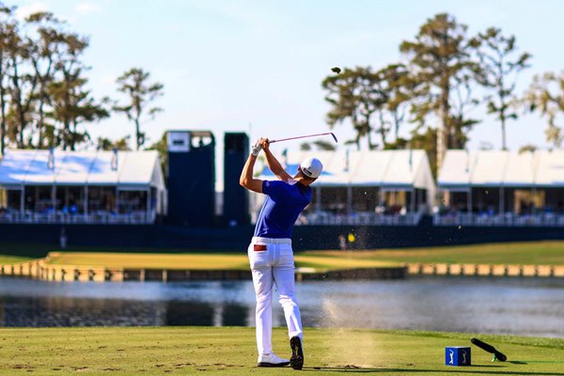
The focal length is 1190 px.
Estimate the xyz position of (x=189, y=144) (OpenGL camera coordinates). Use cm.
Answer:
(-569, 269, -7331)

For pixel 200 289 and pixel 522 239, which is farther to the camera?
pixel 522 239

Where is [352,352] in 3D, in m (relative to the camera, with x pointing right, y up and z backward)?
(0.75, -1.76, -12.77)

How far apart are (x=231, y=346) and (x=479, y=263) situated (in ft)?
149

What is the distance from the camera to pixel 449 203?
2980 inches

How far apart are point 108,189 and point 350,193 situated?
600 inches

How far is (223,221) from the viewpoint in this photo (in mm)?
72312

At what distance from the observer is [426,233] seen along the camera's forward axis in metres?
67.6

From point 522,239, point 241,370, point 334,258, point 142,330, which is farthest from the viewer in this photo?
point 522,239

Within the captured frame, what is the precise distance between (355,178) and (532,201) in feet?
37.7

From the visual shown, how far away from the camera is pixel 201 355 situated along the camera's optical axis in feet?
40.1

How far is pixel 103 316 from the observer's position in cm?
2966

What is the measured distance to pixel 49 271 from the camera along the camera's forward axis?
47750 mm

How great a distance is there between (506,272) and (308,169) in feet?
146

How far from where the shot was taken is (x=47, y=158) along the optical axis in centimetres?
7431

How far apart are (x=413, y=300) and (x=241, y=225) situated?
34339mm

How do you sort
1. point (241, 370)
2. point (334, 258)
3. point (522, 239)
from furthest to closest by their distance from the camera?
point (522, 239) > point (334, 258) > point (241, 370)

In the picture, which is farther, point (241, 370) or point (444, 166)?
point (444, 166)

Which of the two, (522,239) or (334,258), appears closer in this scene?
(334,258)

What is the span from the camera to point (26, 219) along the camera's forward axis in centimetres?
6888

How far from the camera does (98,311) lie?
31188mm

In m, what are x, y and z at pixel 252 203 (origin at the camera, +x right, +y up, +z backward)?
(-1.89, -0.99, -76.19)

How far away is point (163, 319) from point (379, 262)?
27488 millimetres
